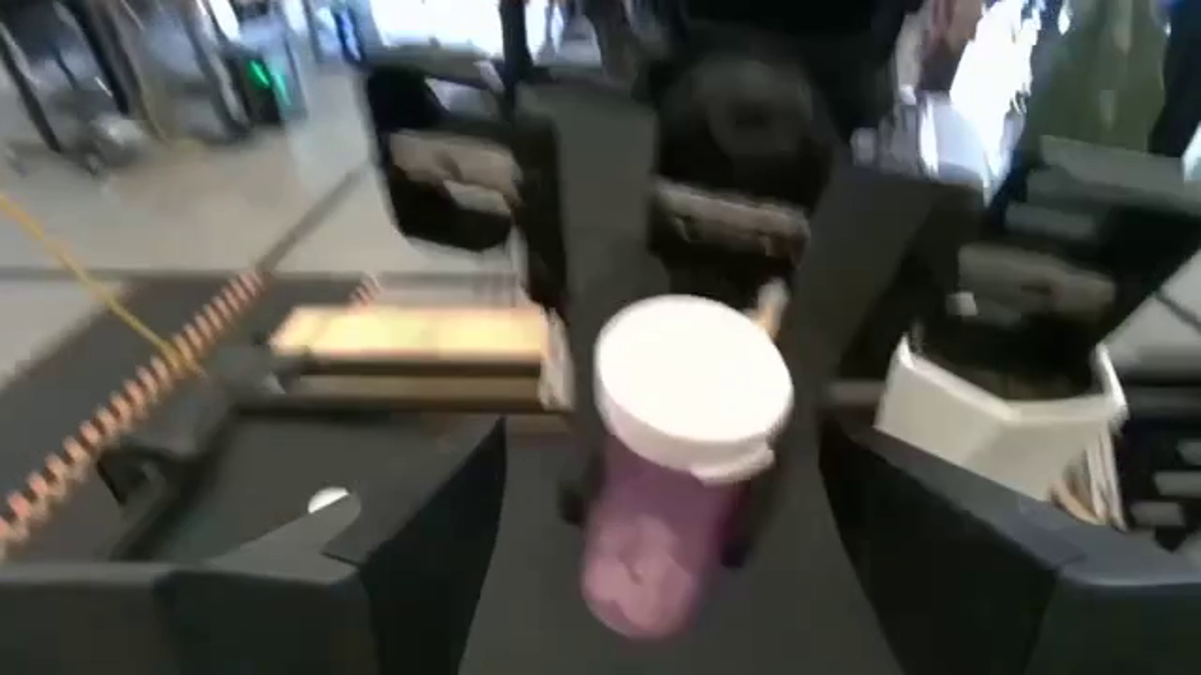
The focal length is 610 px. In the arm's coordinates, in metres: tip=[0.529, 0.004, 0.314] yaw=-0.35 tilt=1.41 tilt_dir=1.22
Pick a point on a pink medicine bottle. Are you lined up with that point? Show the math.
Pink medicine bottle: at (695, 385)
Going straight down, the gripper lands at: (661, 449)
Error right in the picture ≈ 0.003 m
Error up in the picture ≈ -0.014 m, ignoring height (the point only appears above the landing spot because of the viewpoint)
Picture right, in the arm's axes = (cos(yaw), sin(yaw)) = (cos(-0.35), sin(-0.35)) = (0.939, -0.343)
Picture up, in the arm's axes = (-sin(yaw), cos(yaw)) = (0.343, 0.939)
Move = error right × picture right + error up × picture up = 0.003 × (0.939, -0.343) + (-0.014) × (0.343, 0.939) = (-0.002, -0.014) m
Goal = tip + move = (0.529, 0.004) + (-0.002, -0.014) = (0.527, -0.010) m
Length of the move = √((-0.002)² + (-0.014)²) = 0.014 m
Lined up (within 0.02 m)? 0.014 < 0.02, so yes
